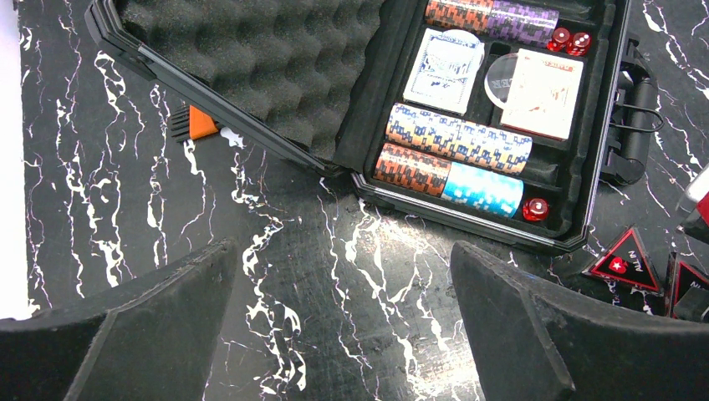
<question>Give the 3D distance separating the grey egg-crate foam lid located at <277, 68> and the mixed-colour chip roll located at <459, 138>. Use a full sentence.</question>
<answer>The distance of the grey egg-crate foam lid from the mixed-colour chip roll located at <459, 138> is about 17.8 cm.</answer>
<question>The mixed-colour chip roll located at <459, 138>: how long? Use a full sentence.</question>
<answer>The span of the mixed-colour chip roll located at <459, 138> along its longest direction is 13.5 cm.</answer>
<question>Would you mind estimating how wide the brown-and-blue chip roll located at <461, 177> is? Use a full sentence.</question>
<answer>A grasp on the brown-and-blue chip roll located at <461, 177> requires a jaw opening of about 3.5 cm.</answer>
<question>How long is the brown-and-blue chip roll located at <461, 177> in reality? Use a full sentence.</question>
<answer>Physically, the brown-and-blue chip roll located at <461, 177> is about 13.3 cm in length.</answer>
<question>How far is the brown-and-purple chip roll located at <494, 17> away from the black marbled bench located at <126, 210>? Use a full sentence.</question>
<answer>The distance separating the brown-and-purple chip roll located at <494, 17> and the black marbled bench is roughly 45.3 cm.</answer>
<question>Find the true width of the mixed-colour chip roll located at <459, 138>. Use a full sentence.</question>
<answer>The real-world width of the mixed-colour chip roll located at <459, 138> is close to 3.9 cm.</answer>
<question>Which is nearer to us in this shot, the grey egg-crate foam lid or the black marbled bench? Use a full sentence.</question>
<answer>In the depth comparison of the grey egg-crate foam lid and the black marbled bench, the closer one is the grey egg-crate foam lid.</answer>
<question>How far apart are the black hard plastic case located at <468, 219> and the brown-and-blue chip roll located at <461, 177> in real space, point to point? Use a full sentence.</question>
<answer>The Euclidean distance from the black hard plastic case to the brown-and-blue chip roll located at <461, 177> measures 3.9 cm.</answer>
